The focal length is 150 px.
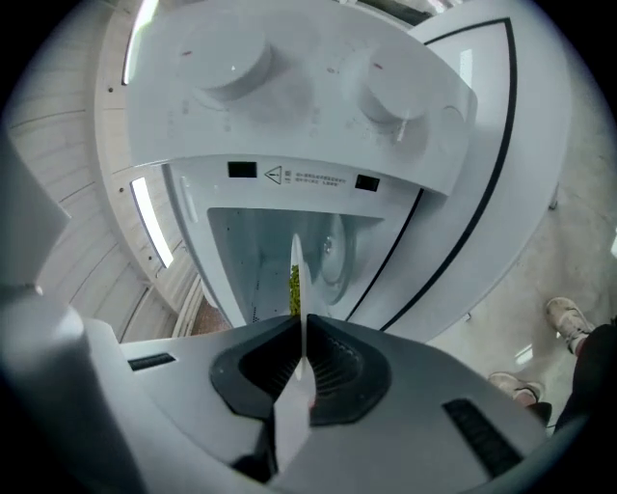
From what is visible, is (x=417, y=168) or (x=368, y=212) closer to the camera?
(x=417, y=168)

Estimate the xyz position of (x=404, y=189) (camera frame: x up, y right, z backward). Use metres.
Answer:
(0.057, 0.096, -0.126)

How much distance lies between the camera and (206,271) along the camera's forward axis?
16.5 centimetres

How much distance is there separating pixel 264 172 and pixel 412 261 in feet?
0.627

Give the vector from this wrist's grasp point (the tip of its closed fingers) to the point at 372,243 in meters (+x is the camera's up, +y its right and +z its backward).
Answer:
(0.056, 0.089, -0.072)

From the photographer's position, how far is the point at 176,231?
2.126 meters

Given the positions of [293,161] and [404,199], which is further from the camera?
[404,199]

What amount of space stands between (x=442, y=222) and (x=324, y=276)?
10.06 inches

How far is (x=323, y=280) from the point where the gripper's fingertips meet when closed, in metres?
0.233

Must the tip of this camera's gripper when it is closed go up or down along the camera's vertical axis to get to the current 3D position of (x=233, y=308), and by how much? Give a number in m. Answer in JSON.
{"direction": "down", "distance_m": 0.052}

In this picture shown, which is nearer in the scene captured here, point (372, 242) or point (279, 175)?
point (279, 175)

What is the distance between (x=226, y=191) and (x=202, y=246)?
0.073 metres

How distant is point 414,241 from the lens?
0.157 meters

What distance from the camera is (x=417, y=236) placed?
0.152m

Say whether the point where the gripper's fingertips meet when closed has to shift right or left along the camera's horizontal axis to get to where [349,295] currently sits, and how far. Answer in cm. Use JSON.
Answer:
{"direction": "right", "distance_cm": 7.9}

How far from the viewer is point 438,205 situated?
0.123m

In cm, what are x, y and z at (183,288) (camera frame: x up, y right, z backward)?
(-84.0, -244.3, -227.7)

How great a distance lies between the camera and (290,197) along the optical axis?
122 mm

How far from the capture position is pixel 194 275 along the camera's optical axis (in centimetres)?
270.5

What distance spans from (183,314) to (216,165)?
2760mm

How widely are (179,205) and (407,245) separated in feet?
0.856

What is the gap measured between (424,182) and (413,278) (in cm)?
11.6

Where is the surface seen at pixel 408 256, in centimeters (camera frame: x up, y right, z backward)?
(-1.3, 12.8, -16.7)

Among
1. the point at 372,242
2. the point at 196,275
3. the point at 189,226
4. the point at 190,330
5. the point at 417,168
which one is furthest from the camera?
the point at 196,275

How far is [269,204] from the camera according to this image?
12.4 centimetres

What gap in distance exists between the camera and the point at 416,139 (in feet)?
0.273

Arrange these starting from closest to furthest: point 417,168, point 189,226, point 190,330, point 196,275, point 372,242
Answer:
point 417,168 → point 189,226 → point 372,242 → point 190,330 → point 196,275
